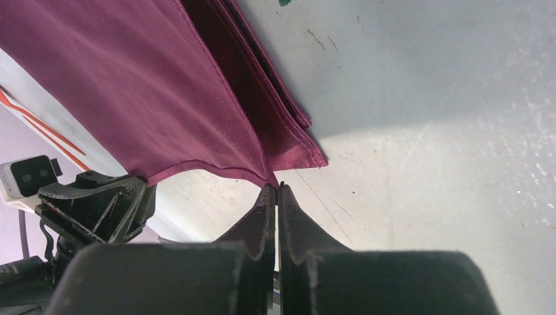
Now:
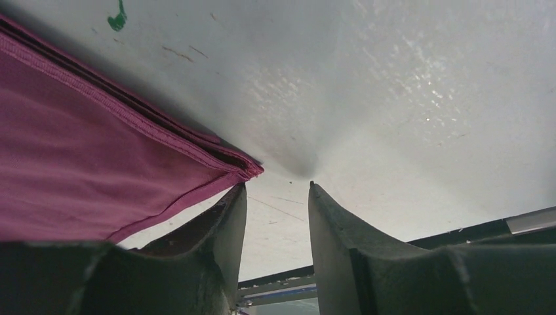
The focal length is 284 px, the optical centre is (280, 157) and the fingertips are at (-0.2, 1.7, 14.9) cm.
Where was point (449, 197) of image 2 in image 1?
[511, 291]
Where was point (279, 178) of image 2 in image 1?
[345, 182]
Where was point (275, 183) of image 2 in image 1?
[339, 186]
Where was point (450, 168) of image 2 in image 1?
[524, 258]
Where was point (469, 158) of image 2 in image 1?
[553, 258]
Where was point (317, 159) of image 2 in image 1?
[386, 180]
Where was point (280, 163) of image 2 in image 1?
[351, 169]
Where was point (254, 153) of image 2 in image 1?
[328, 148]
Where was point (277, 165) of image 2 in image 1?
[348, 169]
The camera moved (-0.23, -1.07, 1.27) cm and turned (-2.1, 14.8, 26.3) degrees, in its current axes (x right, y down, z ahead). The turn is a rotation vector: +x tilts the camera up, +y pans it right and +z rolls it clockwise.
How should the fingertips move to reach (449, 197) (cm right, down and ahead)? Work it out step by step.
In image 1: (511, 291)
Lens distortion: small
With the camera's turn undone = (511, 291) rotated by (2.1, -14.8, -26.3) degrees = (434, 177)
Shift in y = 177 − 197 = -20 px
Pixels from centre = 177 − 157 = 20 px
Depth = (focal length × move down − pixels from centre × move ahead) / shift = (284 × (-1.07) − 20 × 1.27) / (-20) = (-303.88 − 25.4) / (-20) = -329.28 / (-20) = 16.5 cm
Right of the camera = (x − centre x) × depth / focal length = (449 − 280) × 16.5 / 284 = 9.8 cm
Down from the camera = (y − centre y) × depth / focal length = (197 − 157) × 16.5 / 284 = 2.3 cm
From the fingertips = (right, down, depth) − fingertips = (9.8, 2.3, 16.5) − (-0.2, 1.7, 14.9) = (10.0, 0.6, 1.6) cm
Between the fingers? no
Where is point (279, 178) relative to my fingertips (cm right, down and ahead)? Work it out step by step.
In image 1: (345, 182)
Lens distortion: small
With the camera's turn undone = (345, 182) rotated by (2.1, -14.8, -26.3) degrees = (275, 157)
Shift in y = 157 − 178 = -21 px
Pixels from centre = 157 − 157 = 0 px
Depth = (focal length × move down − pixels from centre × move ahead) / shift = (284 × (-1.07) − 0 × 1.27) / (-21) = (-303.88 − 0) / (-21) = -303.88 / (-21) = 14.5 cm
Right of the camera = (x − centre x) × depth / focal length = (279 − 280) × 14.5 / 284 = -0.1 cm
Down from the camera = (y − centre y) × depth / focal length = (178 − 157) × 14.5 / 284 = 1.1 cm
From the fingertips = (right, down, depth) − fingertips = (-0.1, 1.1, 14.5) − (-0.2, 1.7, 14.9) = (0.1, -0.6, -0.4) cm
Between the fingers? yes
